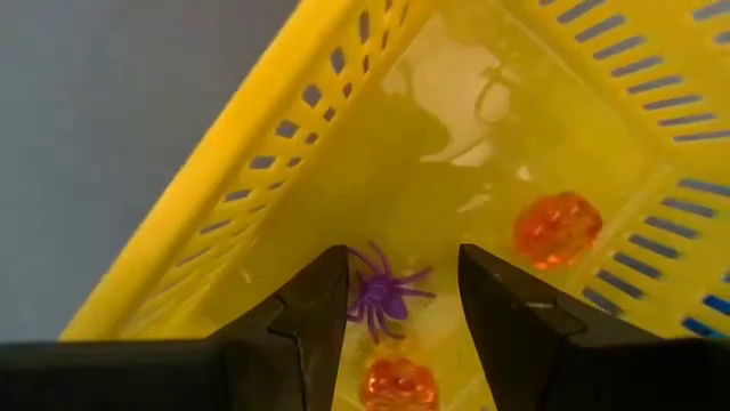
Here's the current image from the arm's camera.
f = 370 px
1. Would a robot that believes the orange trinkets @ (556, 230) is further left than the purple spider @ (382, 290) in this view be mistaken?
yes
2. A point further along the ray from the purple spider @ (382, 290) past the orange trinkets @ (556, 230) lies on which side of the orange trinkets @ (556, 230), right or left?
right
